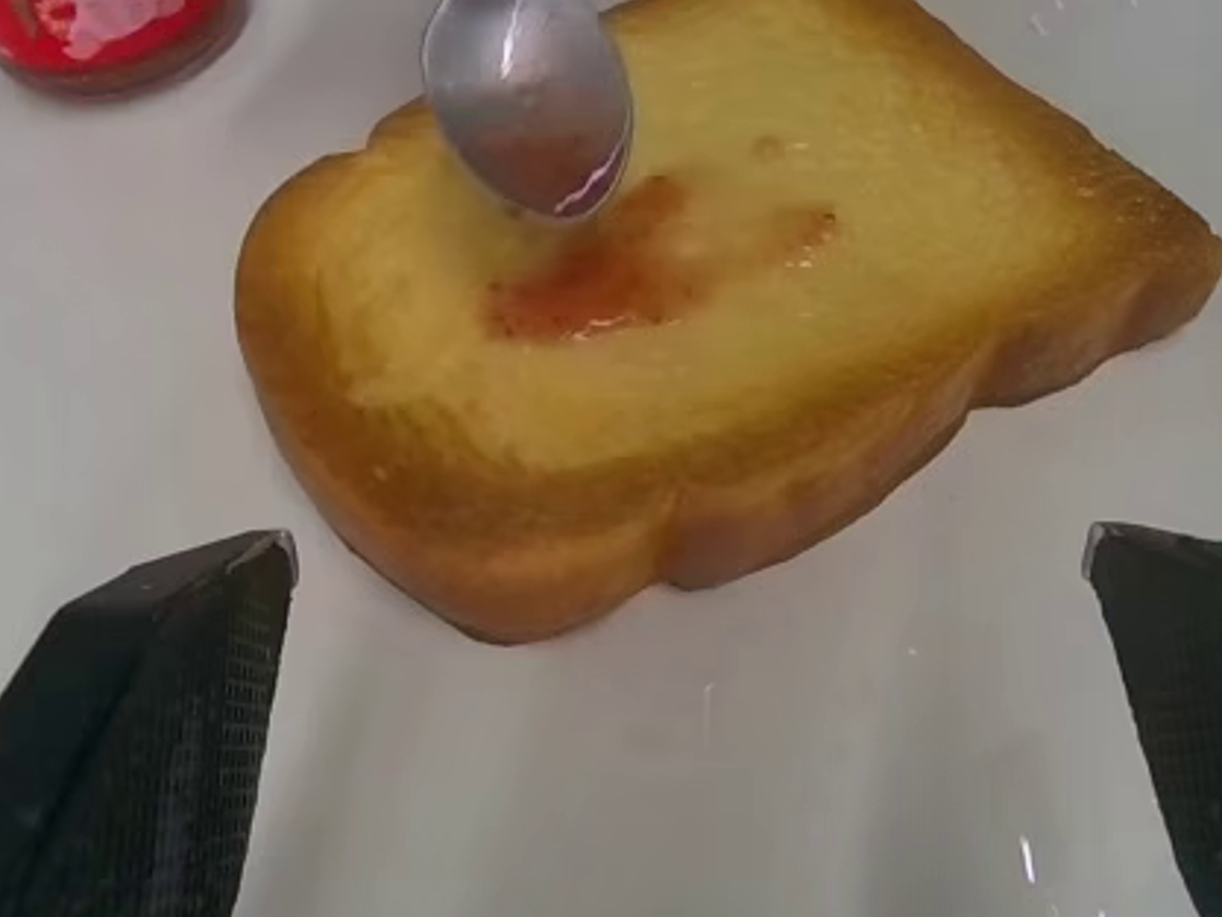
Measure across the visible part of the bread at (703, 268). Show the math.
Real size ≈ 13.2 cm
Opposite edges: (315, 499), (1013, 85)
Apparent size = √((1013 - 315)² + (499 - 85)²) = 812 px
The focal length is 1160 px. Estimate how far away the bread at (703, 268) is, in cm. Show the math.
Distance from the camera = focal length × real size / apparent size = 1160 × 13.2 / 812 = 18.9 cm
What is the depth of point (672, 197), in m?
0.186
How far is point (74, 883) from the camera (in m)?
0.062
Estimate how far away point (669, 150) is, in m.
0.192
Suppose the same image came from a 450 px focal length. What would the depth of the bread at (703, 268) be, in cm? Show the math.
Distance from the camera = focal length × real size / apparent size = 450 × 13.2 / 812 = 7.3 cm
